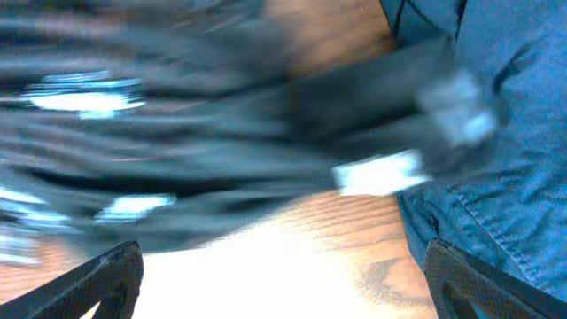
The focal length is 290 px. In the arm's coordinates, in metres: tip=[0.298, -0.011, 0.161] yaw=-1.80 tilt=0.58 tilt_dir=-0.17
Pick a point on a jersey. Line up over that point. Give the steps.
Jersey: at (177, 151)
Going straight down, the gripper lands at: (288, 223)
Gap right in the picture ≈ -0.107 m
Gap up in the picture ≈ 0.065 m
Picture right, in the arm's axes = (cos(yaw), sin(yaw)) = (cos(-1.80), sin(-1.80)) = (-0.227, -0.974)
Picture up, in the arm's axes = (-sin(yaw), cos(yaw)) = (0.974, -0.227)
Move = gap right × picture right + gap up × picture up = -0.107 × (-0.227, -0.974) + 0.065 × (0.974, -0.227) = (0.088, 0.089) m
Goal = tip + move = (0.298, -0.011) + (0.088, 0.089) = (0.386, 0.078) m
Length of the move = √(0.088² + 0.089²) = 0.125 m
Lined up before the move (within 0.02 m)? 0.125 ≥ 0.02, so no
